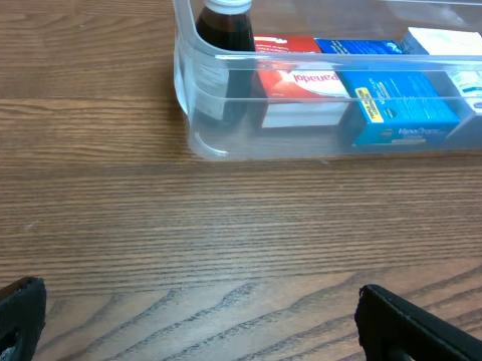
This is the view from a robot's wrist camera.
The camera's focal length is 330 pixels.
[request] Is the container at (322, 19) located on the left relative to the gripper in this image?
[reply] no
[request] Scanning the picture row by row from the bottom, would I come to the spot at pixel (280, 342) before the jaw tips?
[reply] Yes.
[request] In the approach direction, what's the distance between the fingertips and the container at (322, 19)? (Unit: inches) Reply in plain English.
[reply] The along-axis distance from the fingertips to the container at (322, 19) works out to 10 in.
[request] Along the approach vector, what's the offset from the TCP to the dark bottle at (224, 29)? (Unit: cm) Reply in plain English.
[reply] Along the gripper's pointing direction, the dark bottle at (224, 29) lies ahead of the fingertips by 15 cm.
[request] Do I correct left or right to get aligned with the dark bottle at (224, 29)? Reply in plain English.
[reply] To bring the tool in line with the dark bottle at (224, 29), nudge it right.
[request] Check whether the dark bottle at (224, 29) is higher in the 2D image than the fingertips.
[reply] Yes.
